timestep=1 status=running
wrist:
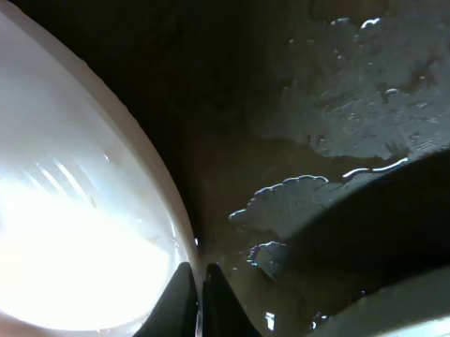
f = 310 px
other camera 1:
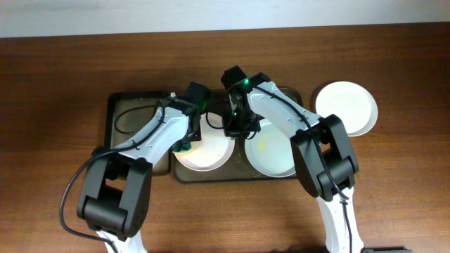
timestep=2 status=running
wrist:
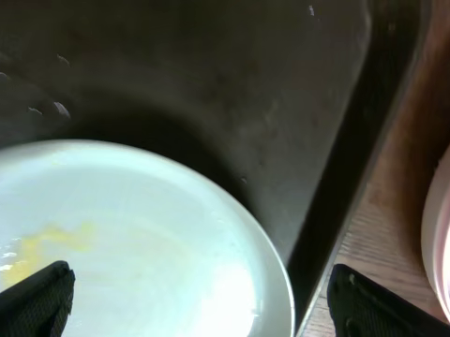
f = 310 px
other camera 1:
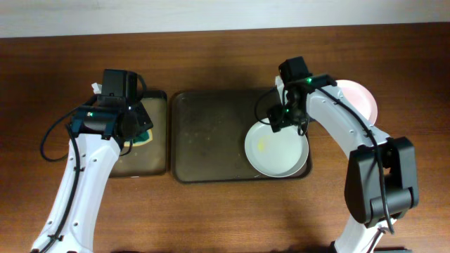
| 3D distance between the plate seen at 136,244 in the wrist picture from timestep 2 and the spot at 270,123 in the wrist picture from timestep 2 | 3 in |
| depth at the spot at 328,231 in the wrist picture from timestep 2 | 6 in |
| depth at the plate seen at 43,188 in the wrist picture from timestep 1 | 4 in |
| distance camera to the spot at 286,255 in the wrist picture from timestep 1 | 4 in |
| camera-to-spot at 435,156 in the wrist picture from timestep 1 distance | 3 in |
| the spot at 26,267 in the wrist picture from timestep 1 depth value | 5 in |
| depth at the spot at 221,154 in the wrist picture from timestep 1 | 3 in |
